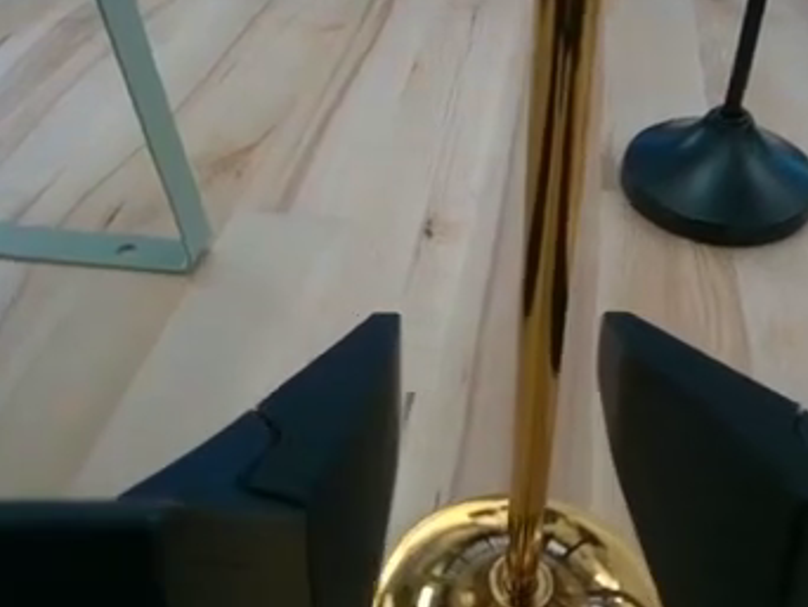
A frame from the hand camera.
Would the jaws have to travel up or down in the wrist-cam image to be aimed directly at the shiny gold candlestick at (485, 594)?

down

In order to align with the black holder at (717, 178), should the arm translate left or right?

right

how far forward along the gripper's pointing direction is the shiny gold candlestick at (485, 594) relative to the finger tips
Answer in cm. Leave out the unit.

3.3

Compute the distance along the gripper's forward axis from the finger tips to the black holder at (717, 178). Answer in cm. Leave out the unit.

16.0

